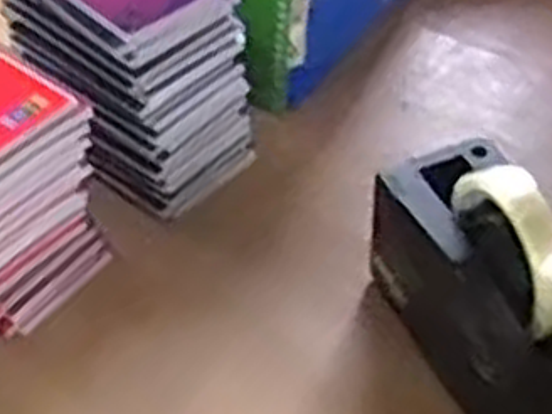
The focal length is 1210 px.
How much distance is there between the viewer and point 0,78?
68.3 centimetres

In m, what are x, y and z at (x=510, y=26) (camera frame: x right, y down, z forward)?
(0.190, -0.147, 0.981)

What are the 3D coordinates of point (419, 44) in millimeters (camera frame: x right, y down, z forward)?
(112, -127, 946)

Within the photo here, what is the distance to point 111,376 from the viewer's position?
0.726 m

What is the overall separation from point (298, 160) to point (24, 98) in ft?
0.843

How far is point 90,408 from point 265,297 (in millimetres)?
140

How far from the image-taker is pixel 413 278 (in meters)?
0.716

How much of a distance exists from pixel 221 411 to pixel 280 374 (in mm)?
45

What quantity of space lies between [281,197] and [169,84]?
0.132 m

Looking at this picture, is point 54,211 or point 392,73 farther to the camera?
point 392,73

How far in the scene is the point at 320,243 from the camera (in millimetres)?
815

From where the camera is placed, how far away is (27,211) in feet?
2.273

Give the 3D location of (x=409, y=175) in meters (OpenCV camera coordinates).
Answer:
(0.079, -0.018, 0.716)

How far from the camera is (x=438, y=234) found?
68.9 centimetres

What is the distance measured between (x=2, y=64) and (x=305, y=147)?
26.4cm

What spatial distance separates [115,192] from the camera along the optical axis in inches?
32.39

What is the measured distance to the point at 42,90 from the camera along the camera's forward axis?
2.219 feet

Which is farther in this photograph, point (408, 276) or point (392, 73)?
point (392, 73)

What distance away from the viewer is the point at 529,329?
0.652 m

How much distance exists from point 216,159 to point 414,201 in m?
0.185
